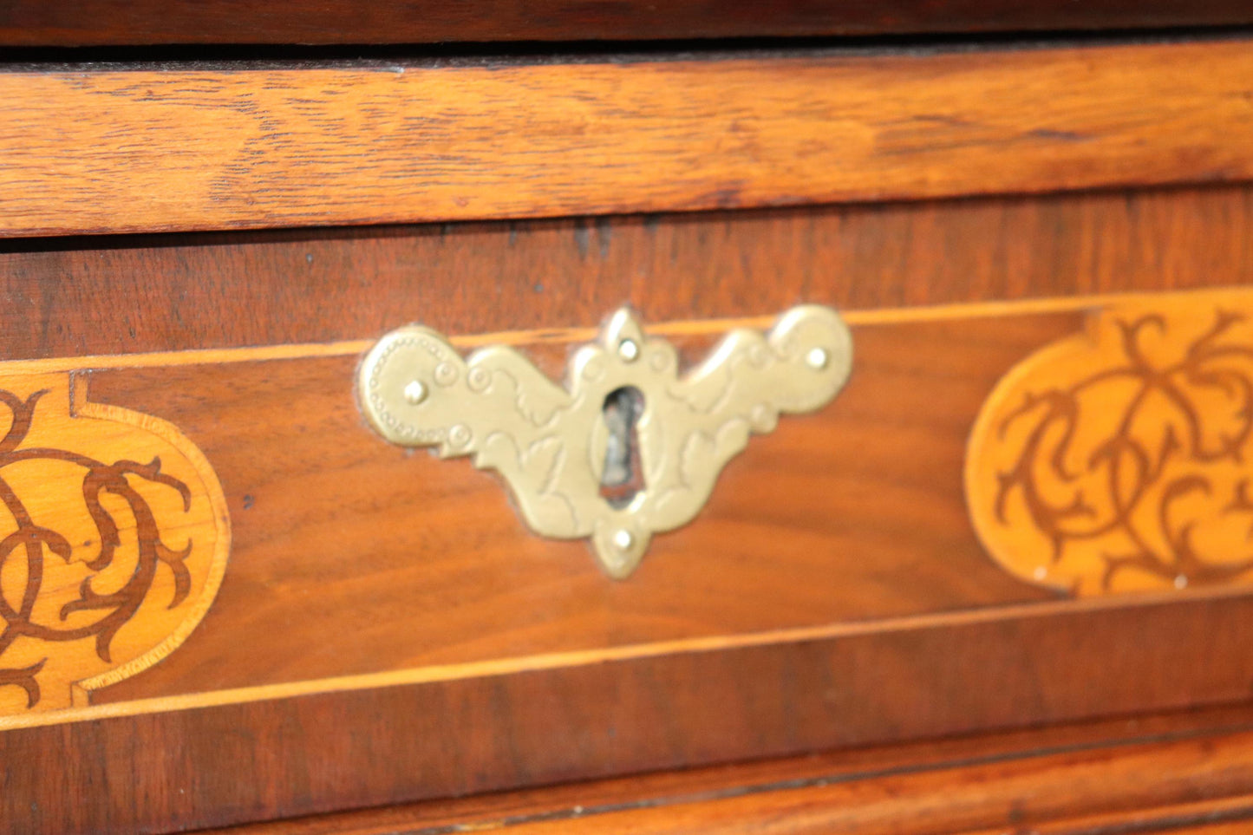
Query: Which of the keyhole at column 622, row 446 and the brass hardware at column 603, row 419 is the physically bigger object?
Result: The brass hardware
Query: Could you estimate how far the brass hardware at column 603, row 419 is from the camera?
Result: 0.290 metres
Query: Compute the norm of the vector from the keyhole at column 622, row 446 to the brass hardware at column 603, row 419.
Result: 0.006 metres
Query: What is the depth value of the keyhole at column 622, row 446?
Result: 0.293 metres
